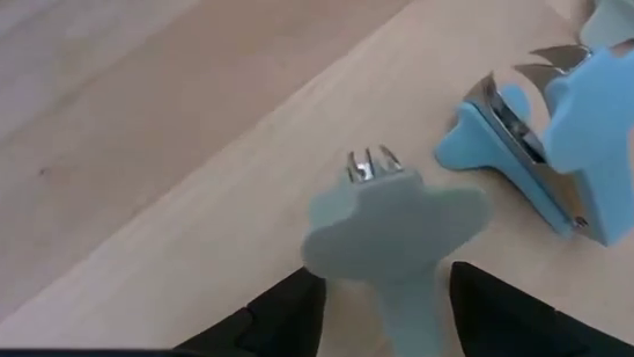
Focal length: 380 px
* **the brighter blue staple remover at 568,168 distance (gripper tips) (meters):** 0.055
